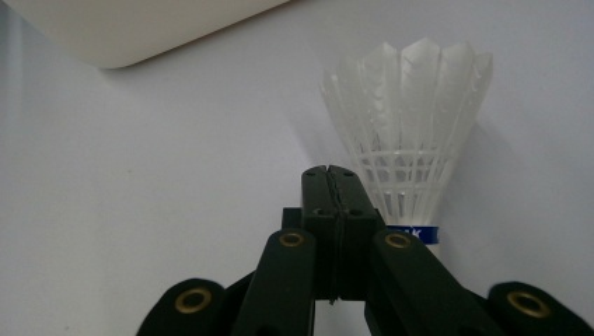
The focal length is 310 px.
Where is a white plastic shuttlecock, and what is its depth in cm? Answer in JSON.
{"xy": [402, 97], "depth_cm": 10.1}
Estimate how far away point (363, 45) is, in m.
0.170
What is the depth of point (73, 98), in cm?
18.2
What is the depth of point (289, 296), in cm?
5.2
